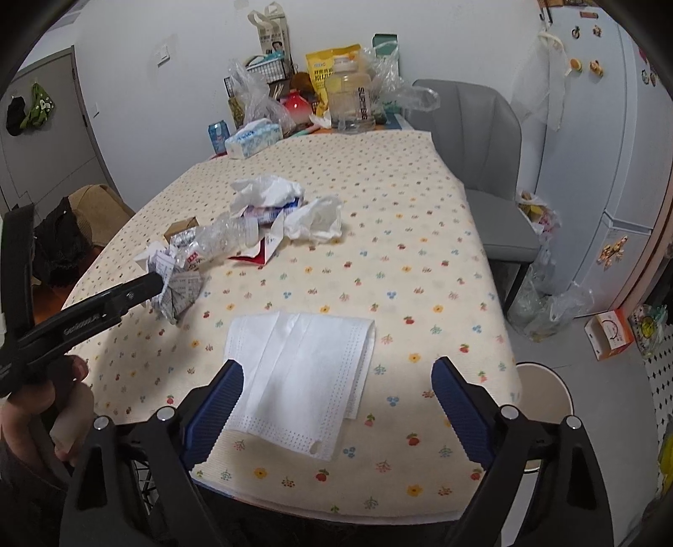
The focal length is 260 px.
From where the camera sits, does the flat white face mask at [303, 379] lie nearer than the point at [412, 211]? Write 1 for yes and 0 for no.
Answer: 1
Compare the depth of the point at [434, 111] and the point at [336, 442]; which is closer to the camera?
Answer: point at [336, 442]
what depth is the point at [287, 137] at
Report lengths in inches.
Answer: 26.0
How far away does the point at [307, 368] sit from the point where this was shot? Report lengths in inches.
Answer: 6.4
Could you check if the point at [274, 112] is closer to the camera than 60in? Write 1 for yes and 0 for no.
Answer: 1
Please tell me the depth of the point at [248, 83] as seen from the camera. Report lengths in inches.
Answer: 24.0
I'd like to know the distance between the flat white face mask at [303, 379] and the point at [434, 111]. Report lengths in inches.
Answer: 41.2
